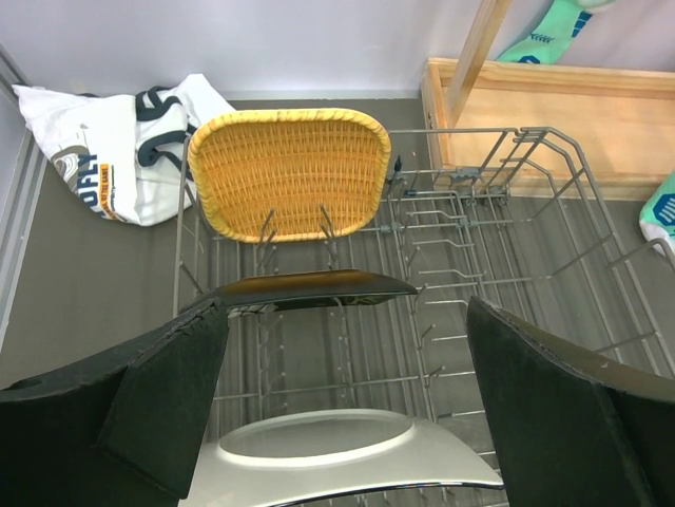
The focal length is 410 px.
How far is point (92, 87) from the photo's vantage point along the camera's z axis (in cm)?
66.9

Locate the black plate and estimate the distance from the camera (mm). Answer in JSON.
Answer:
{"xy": [306, 287], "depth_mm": 330}

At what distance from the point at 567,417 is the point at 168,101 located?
26.53 inches

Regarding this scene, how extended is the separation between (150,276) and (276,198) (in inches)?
8.52

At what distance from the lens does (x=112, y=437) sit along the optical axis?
7.8cm

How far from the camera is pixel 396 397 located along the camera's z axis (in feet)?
1.596

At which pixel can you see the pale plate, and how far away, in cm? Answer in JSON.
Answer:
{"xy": [327, 459], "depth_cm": 26.4}

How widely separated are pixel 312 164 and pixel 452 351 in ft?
0.952

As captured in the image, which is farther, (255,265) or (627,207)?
(627,207)

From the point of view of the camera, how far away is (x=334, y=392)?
19.08 inches

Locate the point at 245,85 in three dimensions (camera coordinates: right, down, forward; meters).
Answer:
(-0.166, -0.288, 0.698)

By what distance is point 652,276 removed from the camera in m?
0.603

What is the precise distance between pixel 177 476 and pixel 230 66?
0.679 meters

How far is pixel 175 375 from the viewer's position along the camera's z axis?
0.348 ft

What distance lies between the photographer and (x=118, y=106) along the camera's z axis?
0.586 meters

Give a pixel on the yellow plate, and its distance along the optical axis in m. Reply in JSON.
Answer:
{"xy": [285, 174], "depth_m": 0.444}

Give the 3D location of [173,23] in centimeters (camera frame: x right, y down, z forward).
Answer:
(-24.5, -33.3, 59.0)

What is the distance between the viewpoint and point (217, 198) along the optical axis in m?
0.447

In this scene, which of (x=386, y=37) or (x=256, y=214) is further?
(x=386, y=37)

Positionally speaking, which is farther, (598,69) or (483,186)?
(598,69)

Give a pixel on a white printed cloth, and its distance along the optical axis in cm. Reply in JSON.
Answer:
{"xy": [105, 148], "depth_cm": 55.9}
